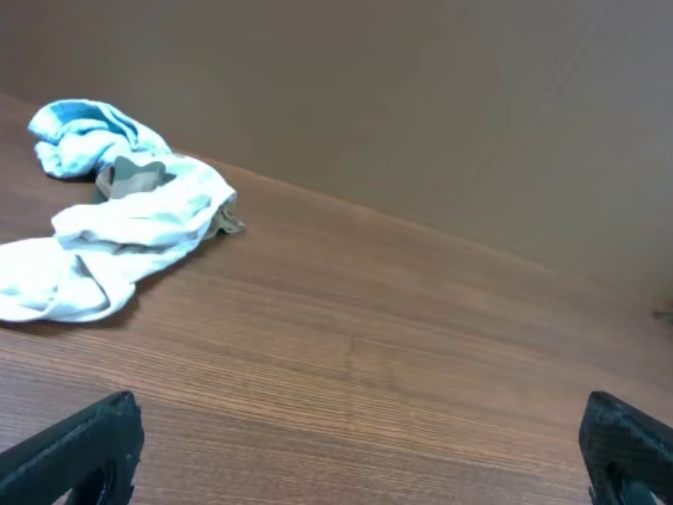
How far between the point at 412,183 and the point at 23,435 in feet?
1.619

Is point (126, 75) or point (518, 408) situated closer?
point (518, 408)

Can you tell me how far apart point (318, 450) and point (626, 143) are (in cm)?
54.9

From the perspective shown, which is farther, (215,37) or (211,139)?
(211,139)

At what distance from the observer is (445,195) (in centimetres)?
62.2

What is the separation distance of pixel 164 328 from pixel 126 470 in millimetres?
254

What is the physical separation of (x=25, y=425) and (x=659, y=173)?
0.720 meters

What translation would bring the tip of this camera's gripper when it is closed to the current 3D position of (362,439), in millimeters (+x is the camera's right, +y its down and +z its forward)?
(13, 92, 210)

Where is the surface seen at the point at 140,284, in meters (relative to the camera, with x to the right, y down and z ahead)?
(-0.152, 0.025, 0.364)

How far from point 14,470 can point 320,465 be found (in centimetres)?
23.8

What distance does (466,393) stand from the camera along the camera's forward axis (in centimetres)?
37.7

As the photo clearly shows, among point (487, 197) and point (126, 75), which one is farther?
point (487, 197)

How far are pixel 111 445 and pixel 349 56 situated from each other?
1.692 feet

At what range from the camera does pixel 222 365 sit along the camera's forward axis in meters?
0.321

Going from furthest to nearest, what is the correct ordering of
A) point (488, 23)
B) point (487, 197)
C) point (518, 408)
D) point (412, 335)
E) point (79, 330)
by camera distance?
point (487, 197) > point (488, 23) > point (412, 335) > point (518, 408) > point (79, 330)

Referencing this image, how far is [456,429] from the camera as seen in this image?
33.8 centimetres

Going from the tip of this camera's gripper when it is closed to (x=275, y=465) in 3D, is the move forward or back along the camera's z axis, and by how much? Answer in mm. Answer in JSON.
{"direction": "forward", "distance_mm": 175}

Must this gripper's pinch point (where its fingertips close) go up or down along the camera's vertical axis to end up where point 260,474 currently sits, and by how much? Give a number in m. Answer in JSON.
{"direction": "down", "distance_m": 0.093}

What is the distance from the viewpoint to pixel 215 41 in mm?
525

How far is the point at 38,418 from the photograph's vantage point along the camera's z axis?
0.251 meters

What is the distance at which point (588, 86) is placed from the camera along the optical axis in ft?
1.739

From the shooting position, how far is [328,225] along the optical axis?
0.552m

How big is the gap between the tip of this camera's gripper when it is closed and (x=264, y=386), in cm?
23.6

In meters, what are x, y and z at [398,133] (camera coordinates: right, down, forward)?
(0.080, -0.151, 0.576)

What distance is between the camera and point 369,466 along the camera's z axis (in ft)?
0.946

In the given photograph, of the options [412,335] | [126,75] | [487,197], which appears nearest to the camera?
[412,335]

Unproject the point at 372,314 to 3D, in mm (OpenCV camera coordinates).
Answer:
(34, 59, 427)
